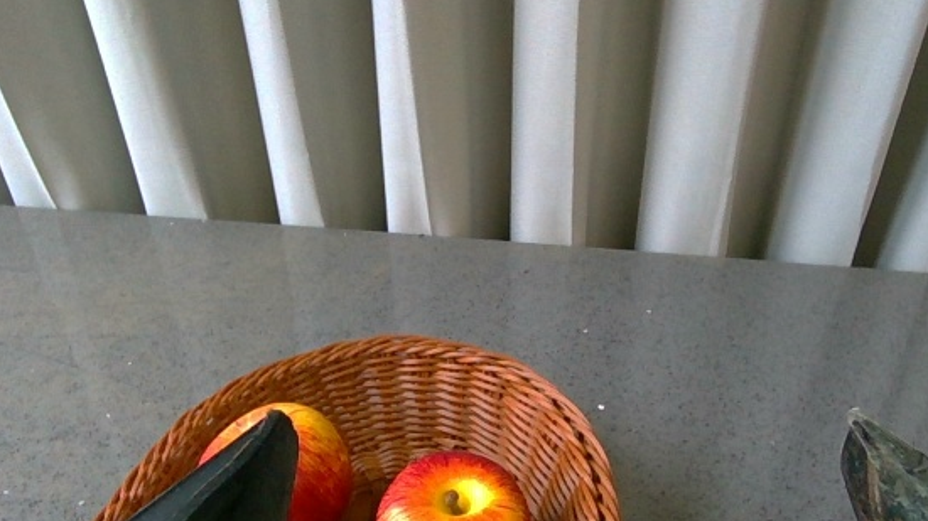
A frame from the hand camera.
need to line up on the brown woven wicker basket at pixel x=579, y=471, how much each way
Give it in centimetres.
Answer:
right: 2.9, then down: 16.9
Report the distance the brown woven wicker basket at pixel x=579, y=471 lies ahead of the fingertips along the gripper's heading. Give it in centimetres. Number only.
Answer:
16.3
